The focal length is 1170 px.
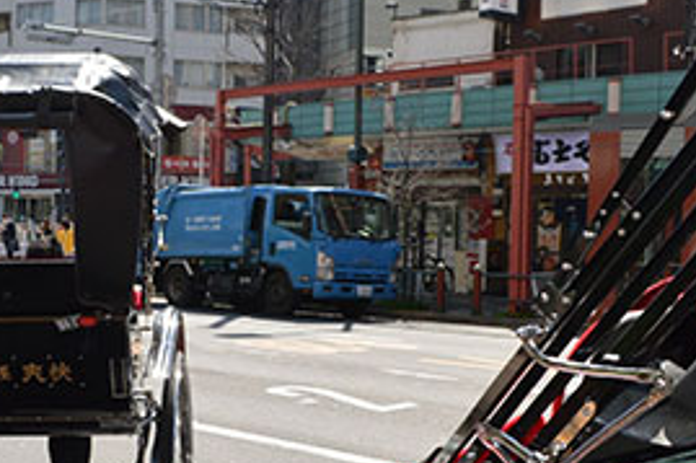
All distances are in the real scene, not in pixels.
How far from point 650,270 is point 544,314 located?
23 centimetres

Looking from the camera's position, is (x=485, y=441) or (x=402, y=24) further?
(x=402, y=24)

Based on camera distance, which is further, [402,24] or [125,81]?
[402,24]

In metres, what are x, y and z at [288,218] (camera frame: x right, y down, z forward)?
(-1.22, -0.26, 23.80)

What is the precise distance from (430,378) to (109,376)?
8051 millimetres

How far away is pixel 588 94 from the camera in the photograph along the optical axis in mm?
28709

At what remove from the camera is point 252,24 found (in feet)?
174

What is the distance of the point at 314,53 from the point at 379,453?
51525 millimetres

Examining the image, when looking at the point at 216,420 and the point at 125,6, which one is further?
the point at 125,6

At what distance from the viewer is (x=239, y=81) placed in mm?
70056

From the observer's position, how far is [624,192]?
2392 mm

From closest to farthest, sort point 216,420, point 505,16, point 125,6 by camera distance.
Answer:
point 216,420 → point 505,16 → point 125,6

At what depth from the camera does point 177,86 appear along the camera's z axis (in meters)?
67.9

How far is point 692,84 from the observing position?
2302 millimetres

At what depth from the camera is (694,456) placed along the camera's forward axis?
7.76 feet

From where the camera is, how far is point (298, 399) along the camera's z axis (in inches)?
442

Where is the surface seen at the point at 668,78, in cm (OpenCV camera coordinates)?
(711, -338, 2706)

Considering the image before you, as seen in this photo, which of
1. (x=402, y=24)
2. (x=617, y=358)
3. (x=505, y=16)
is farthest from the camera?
(x=402, y=24)

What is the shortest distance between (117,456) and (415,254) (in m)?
23.0

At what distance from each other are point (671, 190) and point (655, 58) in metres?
27.9

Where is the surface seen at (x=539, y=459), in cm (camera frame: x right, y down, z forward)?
(38, 46, 238)

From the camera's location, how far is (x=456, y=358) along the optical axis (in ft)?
50.5

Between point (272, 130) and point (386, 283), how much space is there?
913 cm
